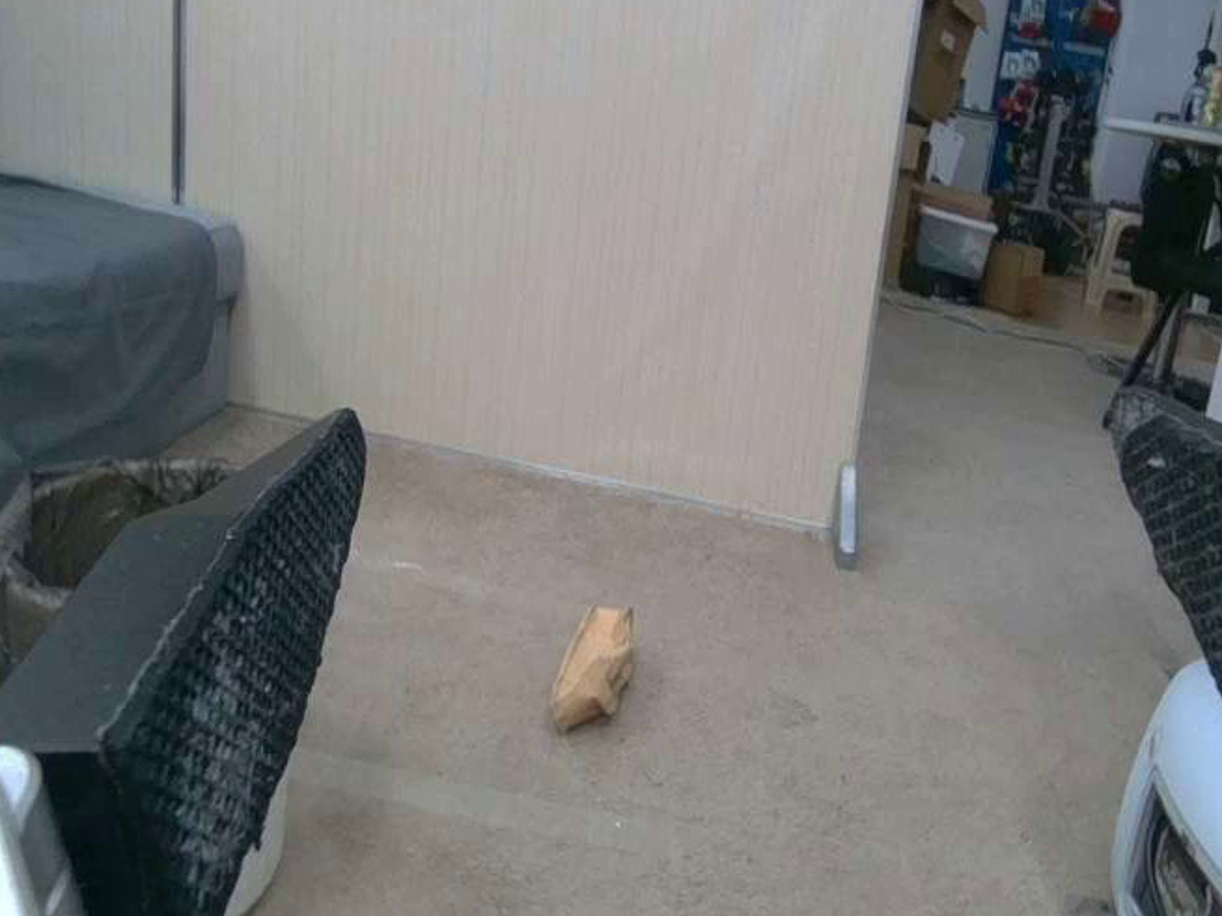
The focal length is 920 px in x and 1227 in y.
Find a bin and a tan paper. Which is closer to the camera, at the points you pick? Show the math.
Bin: pixel (64, 540), depth: about 78.3 cm
Tan paper: pixel (594, 666), depth: about 111.1 cm
Comparison: 78.3 < 111.1
Answer: bin
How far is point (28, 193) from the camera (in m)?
1.55
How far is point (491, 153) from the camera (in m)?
1.65
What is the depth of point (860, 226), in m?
1.62
